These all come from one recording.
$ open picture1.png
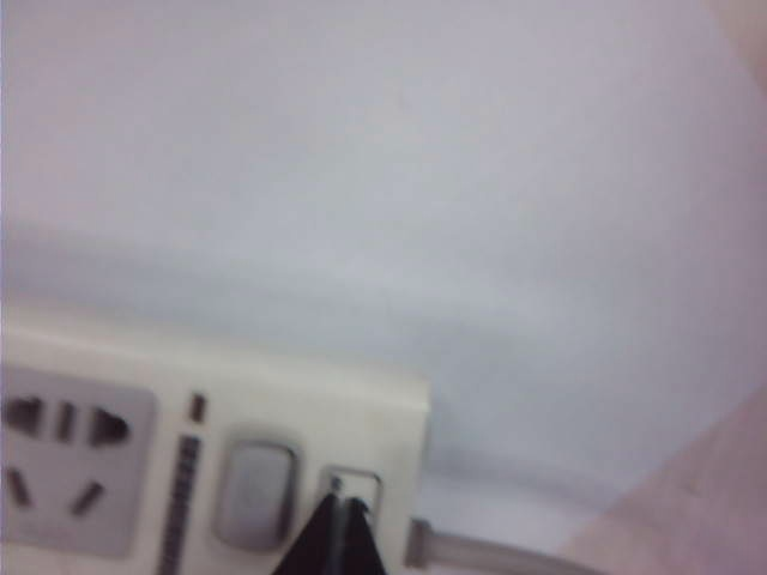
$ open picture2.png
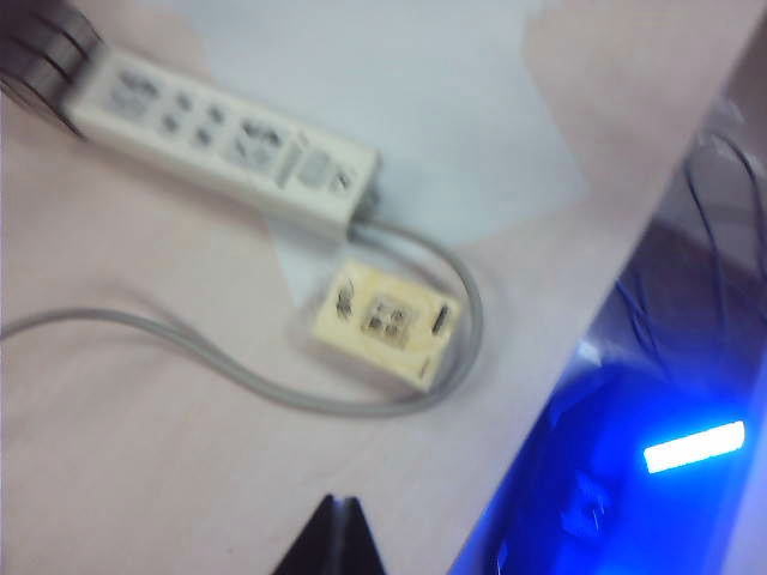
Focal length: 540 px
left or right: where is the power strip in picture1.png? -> Left.
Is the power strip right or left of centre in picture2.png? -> Left.
